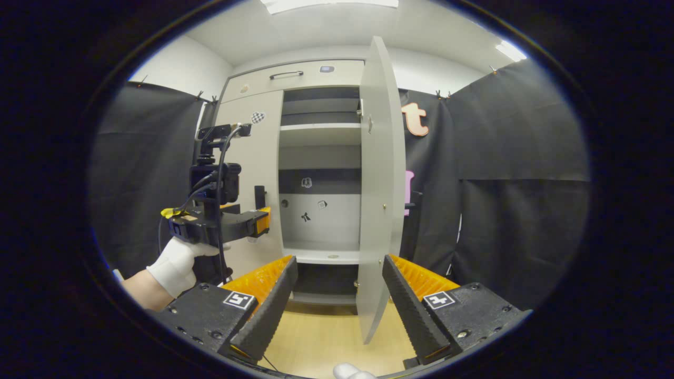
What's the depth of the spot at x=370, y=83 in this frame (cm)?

25.4 cm.

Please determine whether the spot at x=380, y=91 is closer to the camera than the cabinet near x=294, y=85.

Yes.

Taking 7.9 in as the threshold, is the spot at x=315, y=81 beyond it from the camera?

Yes.

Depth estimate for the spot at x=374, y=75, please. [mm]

213 mm.

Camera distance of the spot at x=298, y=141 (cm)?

58.0 cm.

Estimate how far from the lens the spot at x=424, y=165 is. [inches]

37.4 in.

